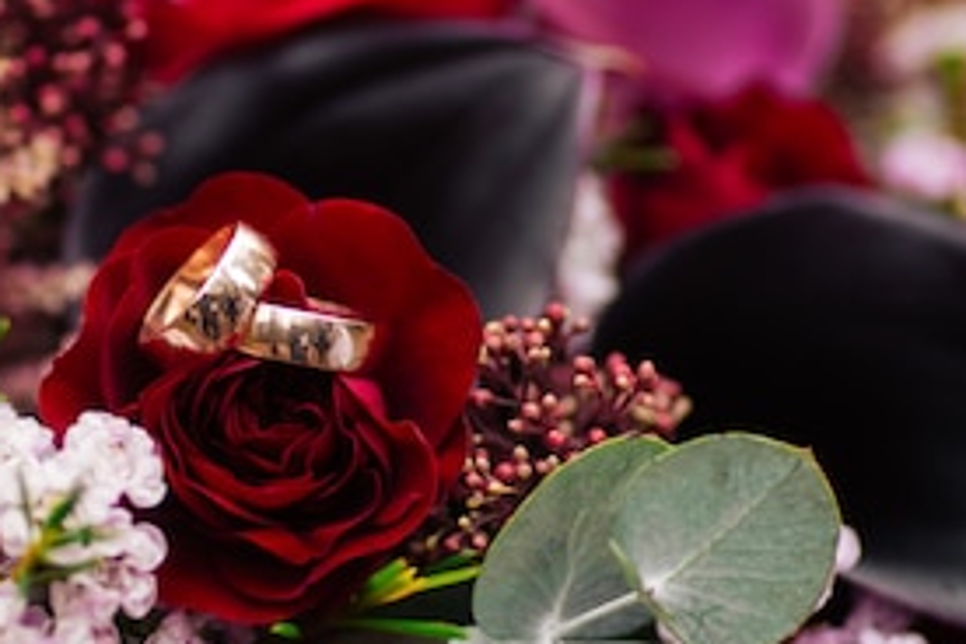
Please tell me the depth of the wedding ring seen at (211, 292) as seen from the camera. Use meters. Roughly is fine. 0.40 m.
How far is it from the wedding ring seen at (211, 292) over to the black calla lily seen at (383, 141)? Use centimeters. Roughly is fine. Looks like 10 cm.
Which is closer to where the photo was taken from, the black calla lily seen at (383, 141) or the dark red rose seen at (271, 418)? The dark red rose is nearer the lens.
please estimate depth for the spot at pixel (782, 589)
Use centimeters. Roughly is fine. 40 cm from the camera.
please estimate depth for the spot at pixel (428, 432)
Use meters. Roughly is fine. The camera is 0.41 m from the spot at pixel (428, 432).
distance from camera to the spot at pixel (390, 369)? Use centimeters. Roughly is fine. 41 cm or so.
